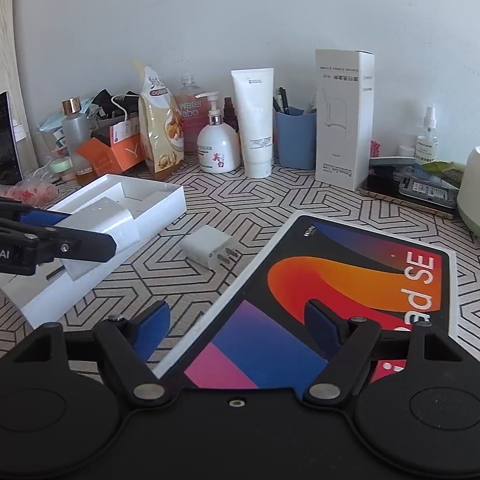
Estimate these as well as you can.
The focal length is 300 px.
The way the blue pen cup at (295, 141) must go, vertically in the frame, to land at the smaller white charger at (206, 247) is down.
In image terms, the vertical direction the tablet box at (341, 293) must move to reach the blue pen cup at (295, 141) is up.
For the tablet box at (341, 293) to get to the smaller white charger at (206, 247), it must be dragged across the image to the left.
